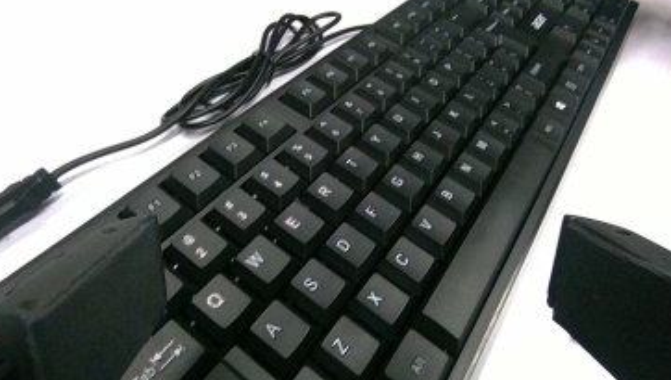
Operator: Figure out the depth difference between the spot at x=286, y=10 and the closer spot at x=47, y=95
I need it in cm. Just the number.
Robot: 8.3
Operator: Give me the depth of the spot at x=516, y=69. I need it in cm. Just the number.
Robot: 23.3
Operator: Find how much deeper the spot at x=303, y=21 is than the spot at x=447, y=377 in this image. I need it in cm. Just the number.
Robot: 13.1
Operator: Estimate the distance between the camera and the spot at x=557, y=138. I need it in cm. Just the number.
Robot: 19.9
